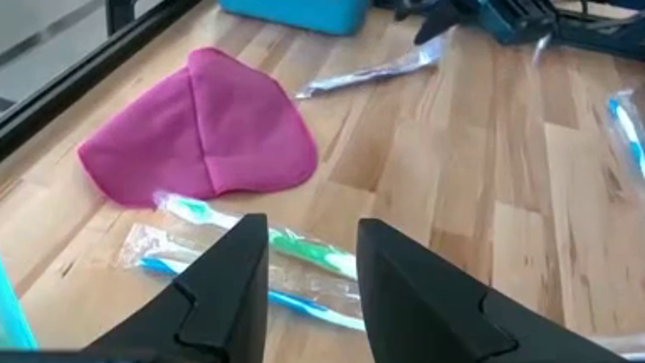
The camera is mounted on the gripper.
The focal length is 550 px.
Q: Say the depth of point (x=519, y=323). Report lengths in centimetres.
A: 6.9cm.
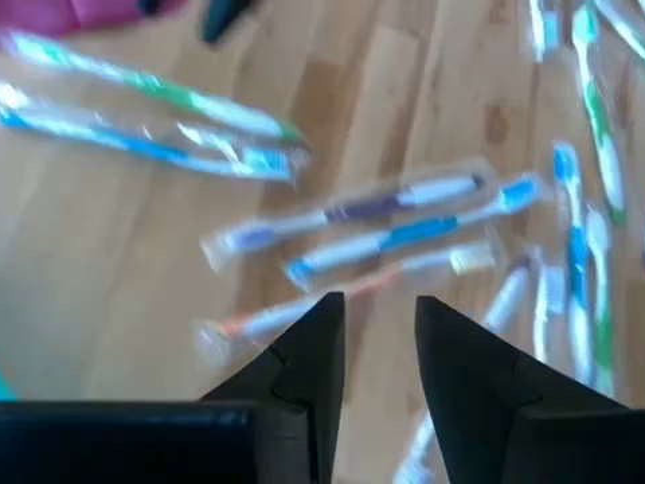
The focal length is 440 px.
Q: Say the depth of point (x=195, y=223). Report lengths in centimetres.
A: 28.0cm.
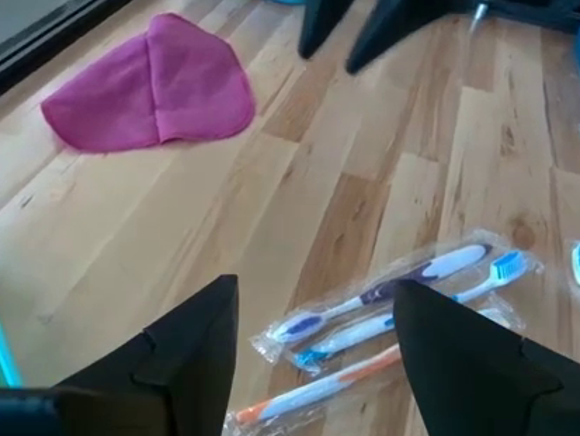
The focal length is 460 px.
Q: Say the depth of point (x=361, y=360). Report lengths in centimetres.
A: 27.5cm.
